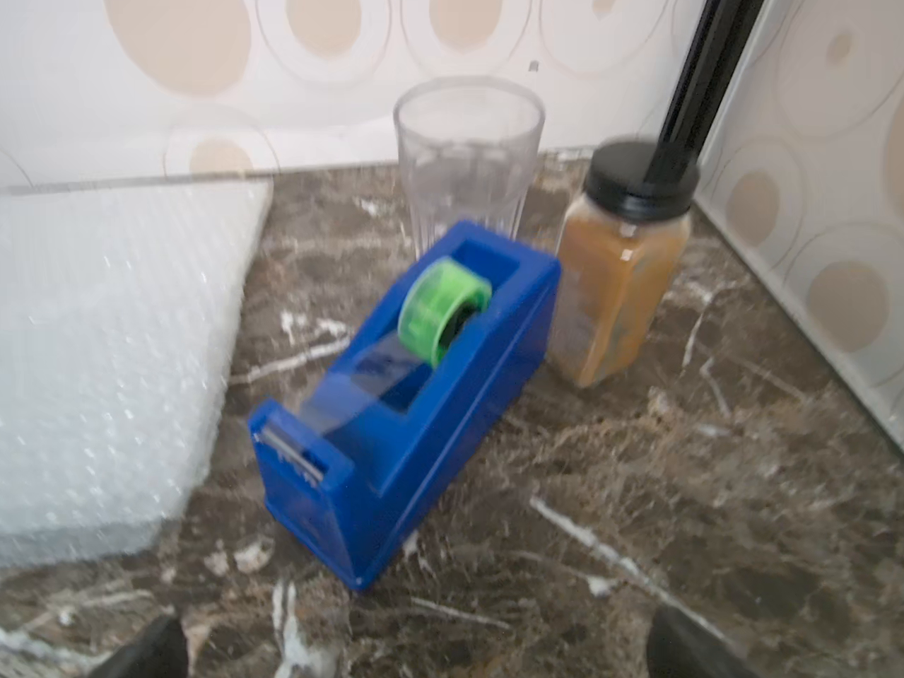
If the bottle at (627, 222) is struck on the side facing away from the blue tape dispenser, which way does it get knocked from the camera's view, left or right?
A. left
B. right

A

A card covers exactly one half of the image, right or left. Which half must it be if the bottle at (627, 222) is hidden?
A. right
B. left

A

